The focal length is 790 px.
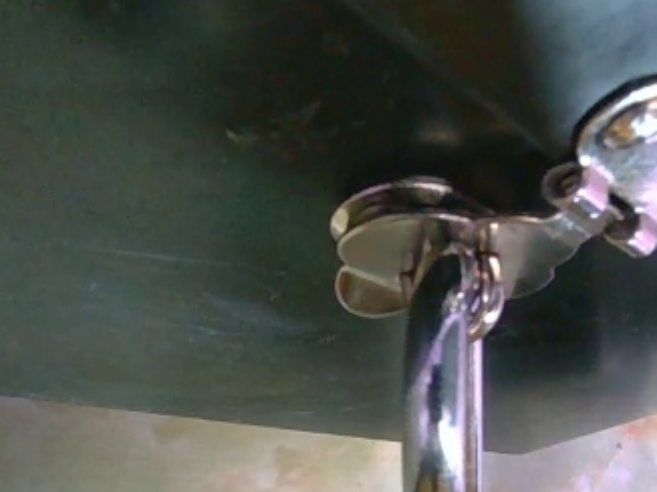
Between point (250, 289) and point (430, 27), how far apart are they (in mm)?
38

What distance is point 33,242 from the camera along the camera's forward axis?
68mm

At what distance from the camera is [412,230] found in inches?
2.50

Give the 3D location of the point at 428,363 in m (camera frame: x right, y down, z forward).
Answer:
(0.008, 0.009, 0.060)

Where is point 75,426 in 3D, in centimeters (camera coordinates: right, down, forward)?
(-3.9, 2.8, 12.9)

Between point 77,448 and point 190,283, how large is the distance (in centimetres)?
6.4

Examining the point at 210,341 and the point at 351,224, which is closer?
the point at 351,224

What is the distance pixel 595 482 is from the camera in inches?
10.33

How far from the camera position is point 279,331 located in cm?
9.0

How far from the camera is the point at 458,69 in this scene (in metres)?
0.051

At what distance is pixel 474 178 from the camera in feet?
0.203

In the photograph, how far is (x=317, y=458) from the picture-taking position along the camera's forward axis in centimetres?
16.5

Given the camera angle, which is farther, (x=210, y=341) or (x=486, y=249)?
(x=210, y=341)

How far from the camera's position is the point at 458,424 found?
0.061 meters

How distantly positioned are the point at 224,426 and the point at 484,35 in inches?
4.58

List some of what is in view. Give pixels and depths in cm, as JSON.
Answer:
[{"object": "metal clasp", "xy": [406, 222], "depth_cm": 6.2}]

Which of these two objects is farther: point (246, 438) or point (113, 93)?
point (246, 438)

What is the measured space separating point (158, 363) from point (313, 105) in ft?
0.172
